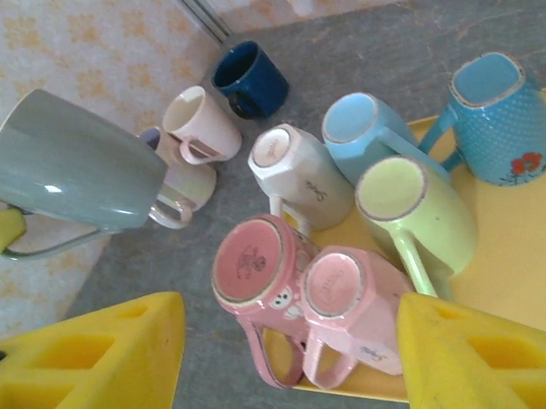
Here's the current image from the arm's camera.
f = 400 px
Where would the yellow tray at (537,272) land, top or bottom, once the image is given a quarter-turn counterclockwise?
Top.
On a centred gripper, which side is a bumper pad against the yellow tray at (537,272) least needed, left or right?
Left.
